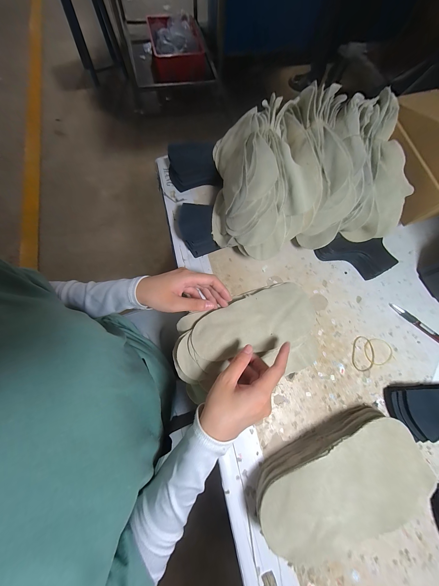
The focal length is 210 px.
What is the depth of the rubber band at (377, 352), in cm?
33.7
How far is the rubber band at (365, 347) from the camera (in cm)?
33.3
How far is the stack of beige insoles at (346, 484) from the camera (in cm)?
25.9
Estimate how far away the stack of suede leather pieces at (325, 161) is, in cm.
33.3
